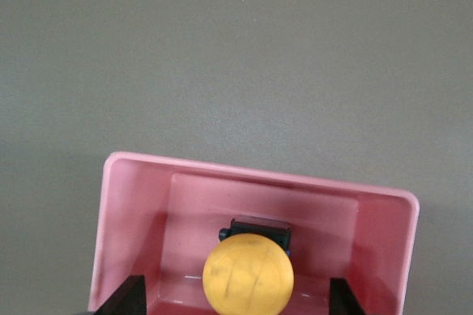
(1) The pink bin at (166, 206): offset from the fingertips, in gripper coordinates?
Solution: 5.2 cm to the left, 3.0 cm up, 5.1 cm forward
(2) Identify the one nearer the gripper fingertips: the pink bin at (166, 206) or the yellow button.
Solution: yellow button
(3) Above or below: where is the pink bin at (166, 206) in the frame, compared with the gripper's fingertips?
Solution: above
